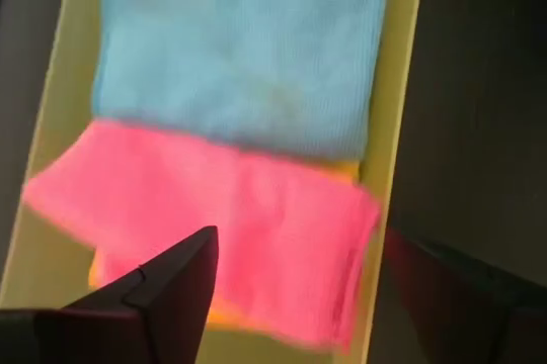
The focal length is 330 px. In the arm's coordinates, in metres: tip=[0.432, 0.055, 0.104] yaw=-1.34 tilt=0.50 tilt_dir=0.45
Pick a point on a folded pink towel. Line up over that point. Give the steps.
Folded pink towel: pixel (251, 222)
Spot straight below the gripper: (310, 237)
Offset right in the image ≈ -0.027 m
Offset up in the image ≈ 0.008 m
Image right, in the arm's axes = (cos(yaw), sin(yaw)) = (cos(-1.34), sin(-1.34)) = (0.229, -0.973)
Image up, in the arm's axes = (-sin(yaw), cos(yaw)) = (0.973, 0.229)
Move = offset right × image right + offset up × image up = -0.027 × (0.229, -0.973) + 0.008 × (0.973, 0.229) = (0.002, 0.028) m
Target = tip + move = (0.432, 0.055) + (0.002, 0.028) = (0.434, 0.083) m
Distance to move = √(0.002² + 0.028²) = 0.028 m
Lined up already (within 0.02 m)? 0.028 ≥ 0.02, so no
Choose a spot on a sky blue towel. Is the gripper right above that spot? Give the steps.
Sky blue towel: pixel (241, 70)
Spot straight below the gripper: (310, 237)
Offset right in the image ≈ -0.033 m
Offset up in the image ≈ 0.088 m
Image right, in the arm's axes = (cos(yaw), sin(yaw)) = (cos(-1.34), sin(-1.34)) = (0.229, -0.973)
Image up, in the arm's axes = (-sin(yaw), cos(yaw)) = (0.973, 0.229)
Move = offset right × image right + offset up × image up = -0.033 × (0.229, -0.973) + 0.088 × (0.973, 0.229) = (0.078, 0.052) m
Target = tip + move = (0.432, 0.055) + (0.078, 0.052) = (0.510, 0.107) m
Distance to move = √(0.078² + 0.052²) = 0.094 m
Lined up (within 0.02 m)? 0.094 ≥ 0.02, so no
